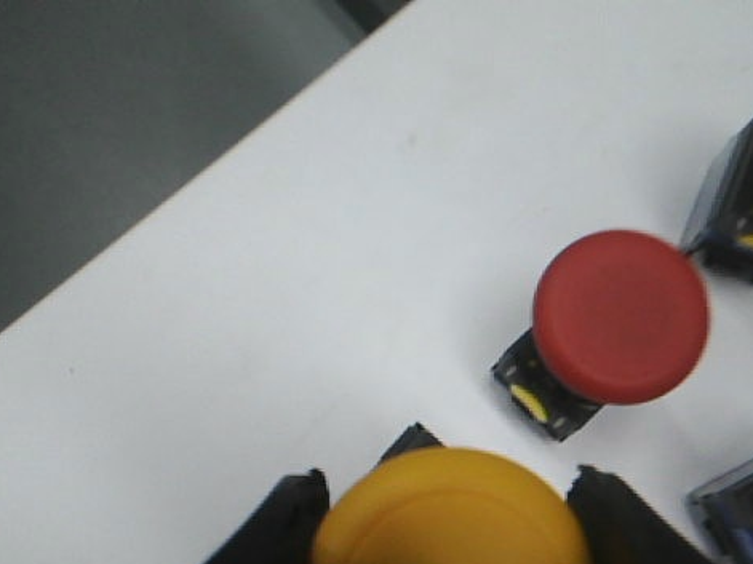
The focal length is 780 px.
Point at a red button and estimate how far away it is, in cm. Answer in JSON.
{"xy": [622, 310], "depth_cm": 16.8}
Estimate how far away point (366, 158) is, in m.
0.25
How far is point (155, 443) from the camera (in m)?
0.23
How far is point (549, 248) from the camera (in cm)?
24.9
